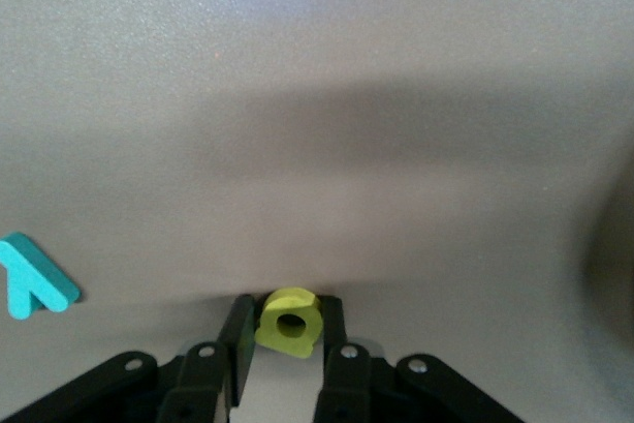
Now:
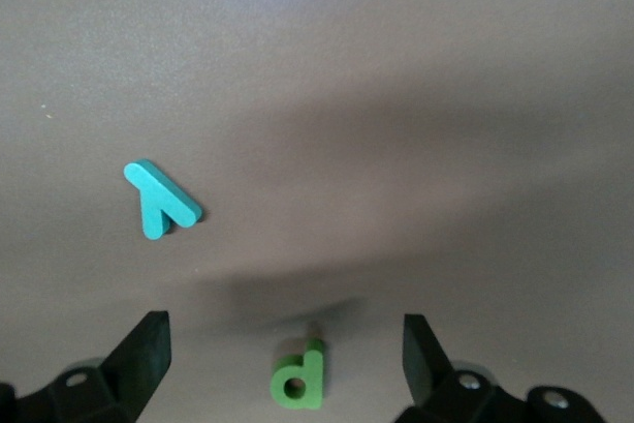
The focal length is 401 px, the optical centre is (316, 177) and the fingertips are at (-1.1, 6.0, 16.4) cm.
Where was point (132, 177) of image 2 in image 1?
[0, 255]
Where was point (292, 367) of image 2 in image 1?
out of view
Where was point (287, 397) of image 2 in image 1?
out of view
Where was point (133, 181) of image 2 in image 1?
[0, 259]
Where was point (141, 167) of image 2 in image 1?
[11, 245]
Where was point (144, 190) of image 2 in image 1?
[11, 270]
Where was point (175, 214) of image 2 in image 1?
[45, 297]
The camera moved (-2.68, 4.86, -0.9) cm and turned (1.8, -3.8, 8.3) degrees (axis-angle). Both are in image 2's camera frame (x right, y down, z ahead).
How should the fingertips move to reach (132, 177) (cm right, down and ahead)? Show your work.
Match in image 1: (0, 255)
Lens distortion: small
Corrected for the turn = (0, 255) rotated by (-1.8, 3.8, -8.3) degrees = (53, 305)
Disparity in y = 305 - 177 = 128 px
Pixels from centre = 305 - 177 = 128 px
Depth = (focal length × move down - pixels from centre × move ahead) / disparity = (401 × 4.86 - 128 × (-0.9)) / 128 = (1948.86 - (-115.2)) / 128 = 2064.06 / 128 = 16.1 cm
Right of the camera = (x - centre x) × depth / focal length = (132 - 316) × 16.1 / 401 = -7.4 cm
Down from the camera = (y - centre y) × depth / focal length = (177 - 177) × 16.1 / 401 = 0.0 cm
From the fingertips = (right, down, depth) - fingertips = (-7.4, 0.0, 16.1) - (-1.1, 6.0, 16.4) = (-6.3, -6.0, -0.3) cm
Would closing now pinch that exact spot? no
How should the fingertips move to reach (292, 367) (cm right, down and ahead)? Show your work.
Match in image 1: out of view, so can't triangulate
Estimated depth ≈ 17.9 cm
Right of the camera = (x - centre x) × depth / focal length = (292 - 316) × 17.9 / 401 = -1.1 cm
Down from the camera = (y - centre y) × depth / focal length = (367 - 177) × 17.9 / 401 = 8.5 cm
From the fingertips = (right, down, depth) - fingertips = (-1.1, 8.5, 17.9) - (-1.1, 6.0, 16.4) = (0.0, 2.5, 1.5) cm
Would closing now pinch that exact spot? no
